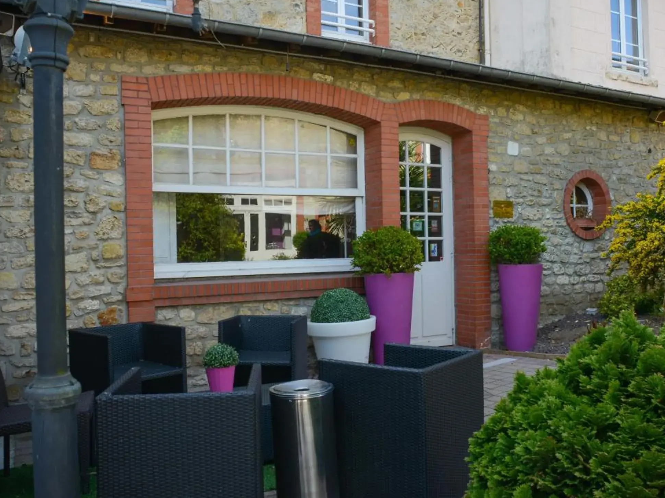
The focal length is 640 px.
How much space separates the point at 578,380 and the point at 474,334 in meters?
5.44

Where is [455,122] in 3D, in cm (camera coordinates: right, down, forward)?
(141, -145, 730)

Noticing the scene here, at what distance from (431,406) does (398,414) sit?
0.16 m

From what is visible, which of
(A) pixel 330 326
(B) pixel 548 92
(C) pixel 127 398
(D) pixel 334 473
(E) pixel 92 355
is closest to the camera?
(C) pixel 127 398

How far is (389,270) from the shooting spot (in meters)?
6.36

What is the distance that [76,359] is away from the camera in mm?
4510

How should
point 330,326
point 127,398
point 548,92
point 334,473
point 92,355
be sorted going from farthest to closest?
1. point 548,92
2. point 330,326
3. point 92,355
4. point 334,473
5. point 127,398

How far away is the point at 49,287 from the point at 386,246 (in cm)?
465

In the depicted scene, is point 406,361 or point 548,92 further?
point 548,92

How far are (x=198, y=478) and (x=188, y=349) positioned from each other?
11.1 ft

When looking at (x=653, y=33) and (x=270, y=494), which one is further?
(x=653, y=33)

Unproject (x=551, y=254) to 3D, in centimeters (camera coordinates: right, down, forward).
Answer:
(282, 7, 815)

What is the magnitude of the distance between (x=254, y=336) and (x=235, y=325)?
0.18 metres

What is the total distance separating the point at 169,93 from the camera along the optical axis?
18.9ft

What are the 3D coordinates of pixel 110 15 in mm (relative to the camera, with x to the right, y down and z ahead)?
(-1771, -1867, 5209)

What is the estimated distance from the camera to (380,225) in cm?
684

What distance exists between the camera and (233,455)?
99.7 inches

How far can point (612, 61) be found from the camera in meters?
8.97

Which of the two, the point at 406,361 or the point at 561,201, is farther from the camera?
the point at 561,201

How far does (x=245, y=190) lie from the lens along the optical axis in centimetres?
641

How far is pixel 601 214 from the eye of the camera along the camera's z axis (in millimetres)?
8611

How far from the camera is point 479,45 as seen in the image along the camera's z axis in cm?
804

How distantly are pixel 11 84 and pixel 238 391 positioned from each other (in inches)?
154
